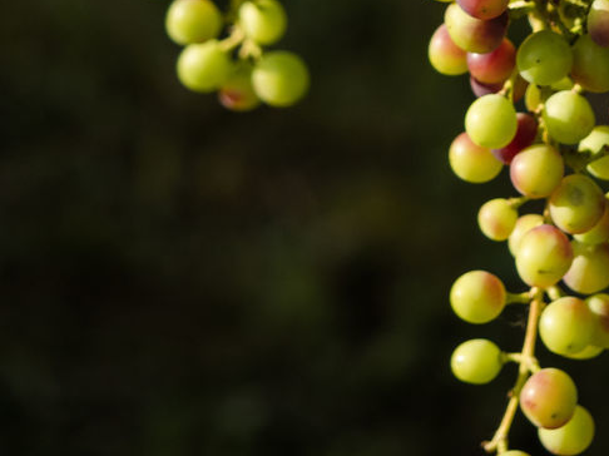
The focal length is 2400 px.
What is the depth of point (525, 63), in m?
0.541
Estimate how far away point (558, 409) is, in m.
0.555
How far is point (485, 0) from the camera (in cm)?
52.9
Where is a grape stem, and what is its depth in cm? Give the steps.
Position in the image: (521, 371)
Edges: (498, 450), (541, 291)
Span in the image = √((541 − 498)² + (450 − 291)²) = 165 px
Actual span ≈ 3.9 cm
Depth = focal length × actual span / span in the image = 2400 × 3.9 / 165 = 56.7 cm
